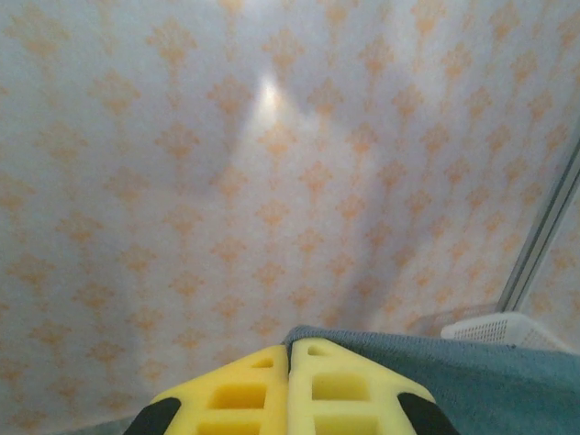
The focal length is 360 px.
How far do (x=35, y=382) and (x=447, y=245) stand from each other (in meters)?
0.810

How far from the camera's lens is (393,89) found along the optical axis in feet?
1.830

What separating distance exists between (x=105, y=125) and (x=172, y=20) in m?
0.152

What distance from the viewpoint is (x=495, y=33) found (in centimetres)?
56.9

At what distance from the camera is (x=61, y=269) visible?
20.45 inches

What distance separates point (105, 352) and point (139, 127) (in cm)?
40.0

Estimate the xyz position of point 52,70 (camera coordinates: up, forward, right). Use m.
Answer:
(0.169, 0.407, -0.272)

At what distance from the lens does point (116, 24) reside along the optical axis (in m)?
0.407

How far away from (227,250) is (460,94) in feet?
1.526

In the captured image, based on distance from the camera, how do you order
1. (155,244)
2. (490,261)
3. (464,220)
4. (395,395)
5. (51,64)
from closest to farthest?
1. (395,395)
2. (51,64)
3. (155,244)
4. (464,220)
5. (490,261)

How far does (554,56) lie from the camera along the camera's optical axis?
62.4 cm

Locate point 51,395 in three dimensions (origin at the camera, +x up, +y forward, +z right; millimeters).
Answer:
(-312, 618, -417)

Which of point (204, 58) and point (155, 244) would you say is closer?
point (204, 58)

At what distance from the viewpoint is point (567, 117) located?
0.700 m

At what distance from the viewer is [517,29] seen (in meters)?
0.578

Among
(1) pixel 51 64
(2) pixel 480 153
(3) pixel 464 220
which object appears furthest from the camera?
(3) pixel 464 220

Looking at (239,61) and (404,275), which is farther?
(404,275)

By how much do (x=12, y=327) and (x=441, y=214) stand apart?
0.764m

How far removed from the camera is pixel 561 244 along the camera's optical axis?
0.791m

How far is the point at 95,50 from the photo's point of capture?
0.413 metres

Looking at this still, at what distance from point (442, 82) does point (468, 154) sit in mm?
158

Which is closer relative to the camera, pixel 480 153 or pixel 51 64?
pixel 51 64

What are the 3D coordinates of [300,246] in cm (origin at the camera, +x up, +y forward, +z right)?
(-5.1, 64.1, 1.9)
